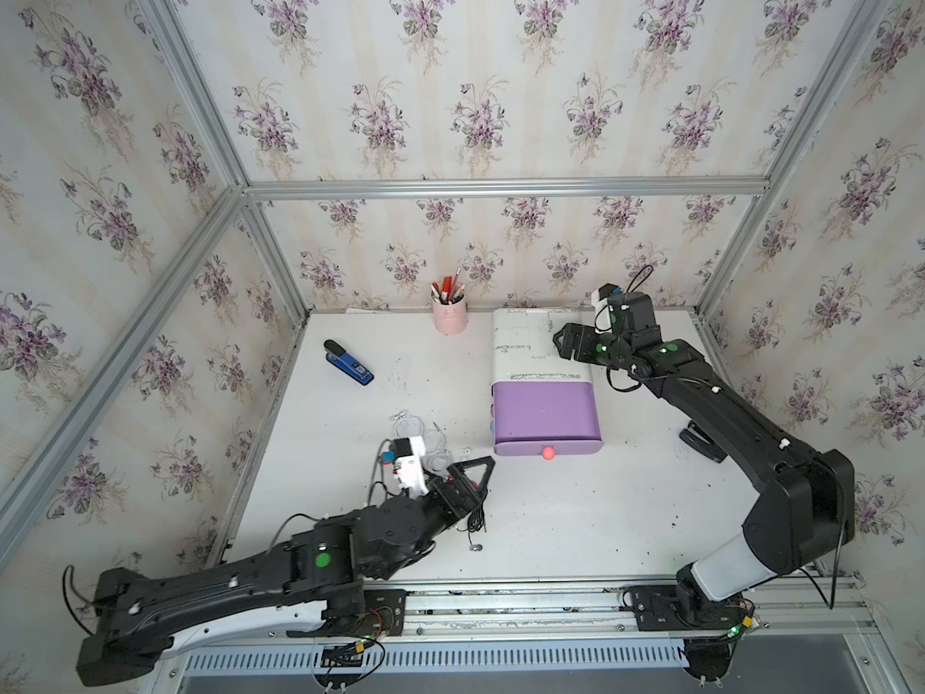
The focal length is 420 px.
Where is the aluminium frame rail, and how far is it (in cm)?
(255, 191), 94.9 cm
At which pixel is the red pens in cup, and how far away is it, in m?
(446, 292), 1.131 m
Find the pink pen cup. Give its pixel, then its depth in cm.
(450, 317), 111.6 cm
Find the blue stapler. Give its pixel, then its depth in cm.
(337, 355), 107.1 cm
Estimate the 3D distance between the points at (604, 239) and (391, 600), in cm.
94.7
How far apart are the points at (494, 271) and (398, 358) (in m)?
0.36
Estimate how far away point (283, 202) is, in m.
1.00
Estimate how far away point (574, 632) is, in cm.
73.4
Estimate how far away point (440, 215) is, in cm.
105.1
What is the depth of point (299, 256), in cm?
111.9
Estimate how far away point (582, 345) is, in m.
0.75
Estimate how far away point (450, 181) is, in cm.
97.2
